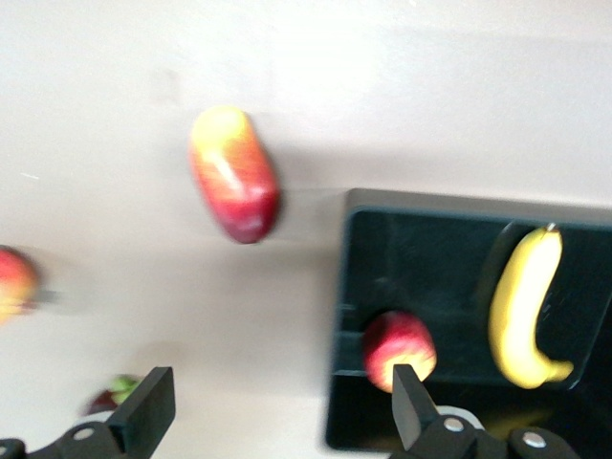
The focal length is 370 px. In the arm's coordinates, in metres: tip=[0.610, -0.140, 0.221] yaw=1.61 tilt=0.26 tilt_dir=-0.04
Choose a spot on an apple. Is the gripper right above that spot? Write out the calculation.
Apple: pixel (396, 338)
Spot straight below the gripper: (302, 220)
Gap right in the picture ≈ 0.089 m
Gap up in the picture ≈ -0.103 m
Picture right, in the arm's axes = (cos(yaw), sin(yaw)) = (cos(1.61), sin(1.61)) = (-0.039, 0.999)
Picture up, in the arm's axes = (-sin(yaw), cos(yaw)) = (-0.999, -0.039)
Move = gap right × picture right + gap up × picture up = 0.089 × (-0.039, 0.999) + (-0.103) × (-0.999, -0.039) = (0.099, 0.093) m
New position = tip + move = (0.610, -0.140) + (0.099, 0.093) = (0.709, -0.047) m
Distance to move = √(0.099² + 0.093²) = 0.136 m
Lined up (within 0.02 m)? 0.136 ≥ 0.02, so no
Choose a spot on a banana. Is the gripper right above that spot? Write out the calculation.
Banana: pixel (521, 362)
Spot straight below the gripper: (302, 220)
Gap right in the picture ≈ 0.225 m
Gap up in the picture ≈ -0.148 m
Picture right, in the arm's axes = (cos(yaw), sin(yaw)) = (cos(1.61), sin(1.61)) = (-0.039, 0.999)
Picture up, in the arm's axes = (-sin(yaw), cos(yaw)) = (-0.999, -0.039)
Move = gap right × picture right + gap up × picture up = 0.225 × (-0.039, 0.999) + (-0.148) × (-0.999, -0.039) = (0.139, 0.231) m
New position = tip + move = (0.610, -0.140) + (0.139, 0.231) = (0.749, 0.091) m
Distance to move = √(0.139² + 0.231²) = 0.270 m
Lined up (within 0.02 m)? 0.270 ≥ 0.02, so no
